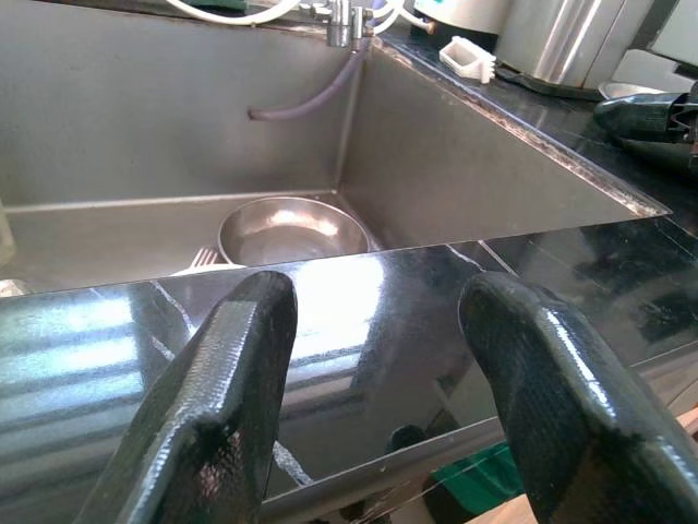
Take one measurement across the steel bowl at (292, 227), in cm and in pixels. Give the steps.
Actual size ≈ 16.9 cm
Edge pixels: (218, 237), (355, 220)
Size in pixels = sqrt((355 - 218)^2 + (237 - 220)^2) = 138 px
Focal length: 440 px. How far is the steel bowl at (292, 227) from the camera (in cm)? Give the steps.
Depth = focal length * actual size / size in pixels = 440 * 16.9 / 138 = 53.9 cm
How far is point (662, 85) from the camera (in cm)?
42.4
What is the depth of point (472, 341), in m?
0.10
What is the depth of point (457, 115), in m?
0.42
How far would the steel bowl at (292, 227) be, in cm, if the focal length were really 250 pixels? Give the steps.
Depth = focal length * actual size / size in pixels = 250 * 16.9 / 138 = 30.6 cm
